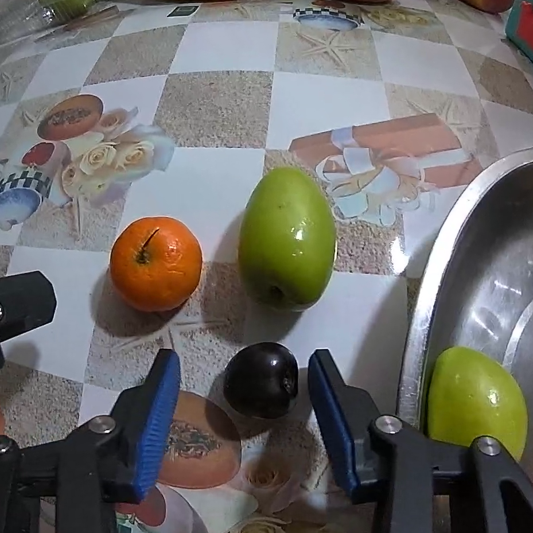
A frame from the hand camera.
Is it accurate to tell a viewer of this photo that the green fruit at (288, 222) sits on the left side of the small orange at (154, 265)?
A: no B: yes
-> A: no
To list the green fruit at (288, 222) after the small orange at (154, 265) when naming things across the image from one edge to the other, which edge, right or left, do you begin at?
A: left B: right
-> A: left
